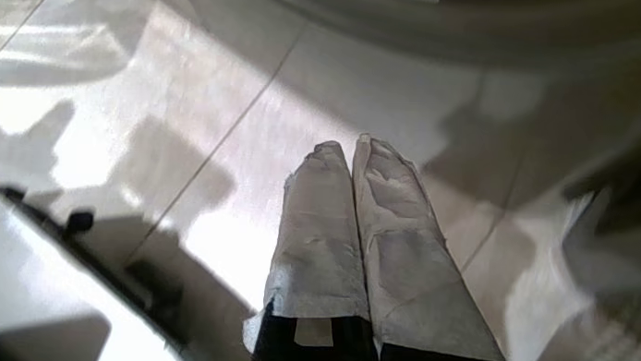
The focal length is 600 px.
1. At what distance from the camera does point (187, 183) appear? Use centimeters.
74.7 cm.
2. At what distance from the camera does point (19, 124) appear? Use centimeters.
77.5 cm.
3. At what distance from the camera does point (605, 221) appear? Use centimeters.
58.7 cm.
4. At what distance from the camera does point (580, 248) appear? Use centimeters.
64.0 cm.
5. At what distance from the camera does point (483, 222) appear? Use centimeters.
71.6 cm.
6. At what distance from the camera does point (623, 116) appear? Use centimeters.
35.1 cm.
